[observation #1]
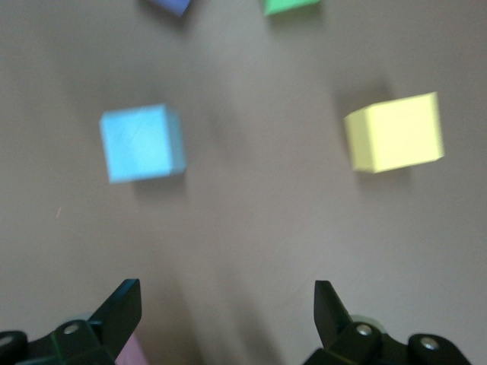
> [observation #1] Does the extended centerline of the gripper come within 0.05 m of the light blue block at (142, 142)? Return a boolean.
False
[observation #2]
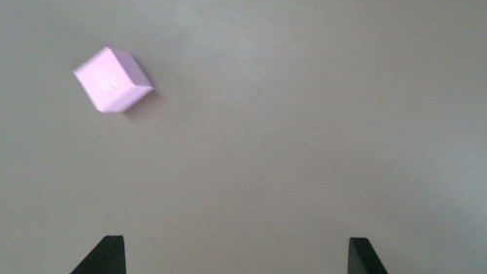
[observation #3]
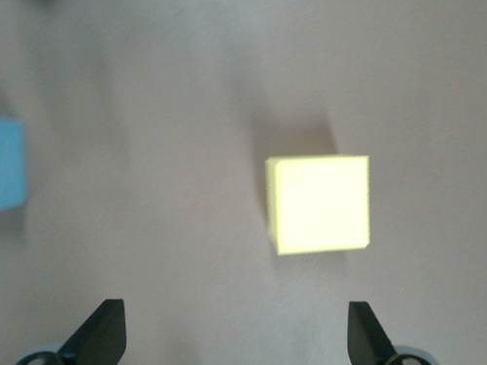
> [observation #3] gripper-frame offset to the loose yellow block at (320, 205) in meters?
0.050 to the right, 0.037 up and 0.088 forward
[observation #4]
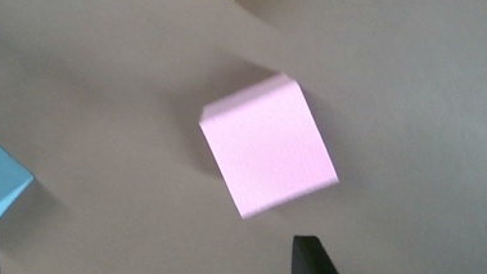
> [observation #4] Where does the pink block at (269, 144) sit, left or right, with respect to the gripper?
right
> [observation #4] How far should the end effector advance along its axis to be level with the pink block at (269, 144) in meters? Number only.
0.120
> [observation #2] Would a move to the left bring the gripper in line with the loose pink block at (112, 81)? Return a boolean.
True
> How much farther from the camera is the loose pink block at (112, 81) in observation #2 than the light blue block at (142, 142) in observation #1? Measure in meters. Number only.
0.219
